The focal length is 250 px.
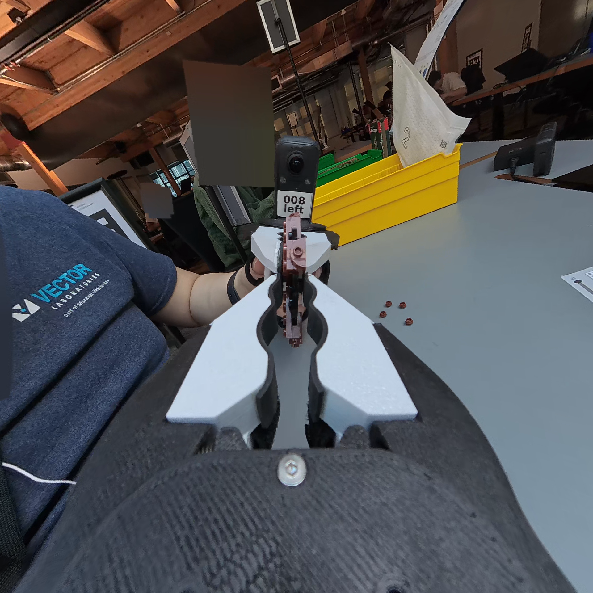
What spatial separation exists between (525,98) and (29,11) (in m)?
4.954

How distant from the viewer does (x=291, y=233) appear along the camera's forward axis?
0.435ft

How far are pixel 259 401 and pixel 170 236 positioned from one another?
263.9 centimetres

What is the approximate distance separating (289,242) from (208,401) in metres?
0.084

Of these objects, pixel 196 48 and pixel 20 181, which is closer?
pixel 196 48

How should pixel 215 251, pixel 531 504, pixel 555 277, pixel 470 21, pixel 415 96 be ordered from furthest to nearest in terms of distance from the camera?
pixel 470 21
pixel 215 251
pixel 415 96
pixel 555 277
pixel 531 504

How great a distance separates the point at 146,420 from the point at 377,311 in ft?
0.948

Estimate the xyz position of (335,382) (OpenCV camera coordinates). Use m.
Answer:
(0.011, 0.025, 0.072)

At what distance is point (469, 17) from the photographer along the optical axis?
14.521ft

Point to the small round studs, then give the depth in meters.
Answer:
(403, 305), 0.298 meters

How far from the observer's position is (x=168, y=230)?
7.440ft

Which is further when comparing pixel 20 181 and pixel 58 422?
pixel 20 181

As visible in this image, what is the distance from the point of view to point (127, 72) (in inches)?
154.60

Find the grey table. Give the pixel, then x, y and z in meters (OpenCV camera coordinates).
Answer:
(481, 256), at (0.240, -0.052, 0.323)

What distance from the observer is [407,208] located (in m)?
0.491

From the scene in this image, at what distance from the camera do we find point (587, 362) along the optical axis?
178 millimetres

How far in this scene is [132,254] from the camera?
37.2 cm

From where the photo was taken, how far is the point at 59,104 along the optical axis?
4125mm

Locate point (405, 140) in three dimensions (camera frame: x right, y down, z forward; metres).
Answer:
(0.233, -0.336, 0.534)
